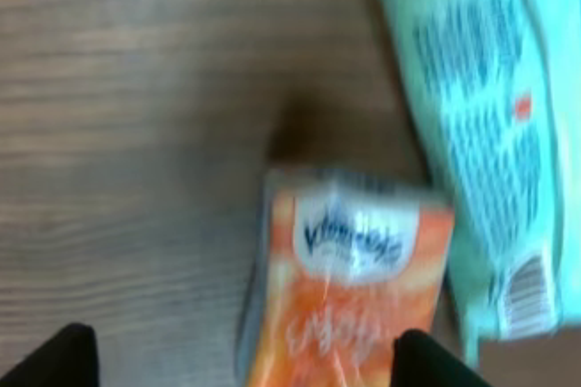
1. How far back from the lens is the packet at column 356, row 229 (metres)? Digits only.
0.142
2. Is the white barcode label right of the gripper or left of it?
right
3. Is the packet at column 356, row 229 to the gripper's left or to its right?
right
4. how far in front of the tool tip is the white barcode label, along the approach
Use metres. Digits only.
0.059
